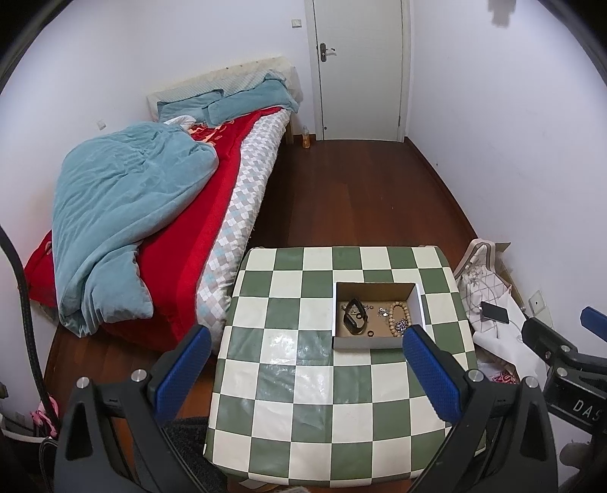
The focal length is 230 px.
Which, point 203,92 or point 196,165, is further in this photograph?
point 203,92

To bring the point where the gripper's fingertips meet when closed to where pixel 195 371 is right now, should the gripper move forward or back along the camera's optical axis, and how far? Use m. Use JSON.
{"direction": "back", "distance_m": 0.042}

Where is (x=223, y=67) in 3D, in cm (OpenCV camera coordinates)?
(-78.2, -180.7, 154.7)

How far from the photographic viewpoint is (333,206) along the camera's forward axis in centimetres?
147.1

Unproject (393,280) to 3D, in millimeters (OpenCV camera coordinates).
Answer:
(220, 56, 551)

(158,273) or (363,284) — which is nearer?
(363,284)

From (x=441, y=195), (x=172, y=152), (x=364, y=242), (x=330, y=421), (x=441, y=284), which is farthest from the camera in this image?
(x=441, y=195)

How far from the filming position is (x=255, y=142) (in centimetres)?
113.1

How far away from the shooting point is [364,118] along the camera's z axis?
1985mm

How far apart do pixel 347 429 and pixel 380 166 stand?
6.227 feet

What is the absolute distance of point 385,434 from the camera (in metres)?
0.326

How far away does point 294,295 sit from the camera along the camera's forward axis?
0.547m

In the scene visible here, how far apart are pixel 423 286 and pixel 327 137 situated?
213.1cm

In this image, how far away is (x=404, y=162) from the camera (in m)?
1.833

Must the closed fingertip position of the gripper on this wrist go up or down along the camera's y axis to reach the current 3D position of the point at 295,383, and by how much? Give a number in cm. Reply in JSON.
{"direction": "down", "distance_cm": 21.3}

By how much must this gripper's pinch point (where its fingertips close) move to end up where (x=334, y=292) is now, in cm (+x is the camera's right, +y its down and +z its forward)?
(5.8, 3.4, 33.1)

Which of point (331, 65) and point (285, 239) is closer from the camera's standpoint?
point (285, 239)

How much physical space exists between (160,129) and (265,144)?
0.672 m

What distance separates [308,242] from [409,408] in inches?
40.04

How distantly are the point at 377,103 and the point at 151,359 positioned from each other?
8.722 feet

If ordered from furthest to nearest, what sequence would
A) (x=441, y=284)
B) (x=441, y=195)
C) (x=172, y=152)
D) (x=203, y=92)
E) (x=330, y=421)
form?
(x=203, y=92) > (x=441, y=195) > (x=172, y=152) > (x=441, y=284) > (x=330, y=421)

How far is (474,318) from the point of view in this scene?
0.717m

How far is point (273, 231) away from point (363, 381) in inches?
42.27

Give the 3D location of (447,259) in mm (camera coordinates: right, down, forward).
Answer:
(796, 9, 1131)

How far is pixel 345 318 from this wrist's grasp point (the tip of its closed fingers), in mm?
363

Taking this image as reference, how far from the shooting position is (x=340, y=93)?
70.66 inches

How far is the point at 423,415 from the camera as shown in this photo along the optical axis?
0.337 metres
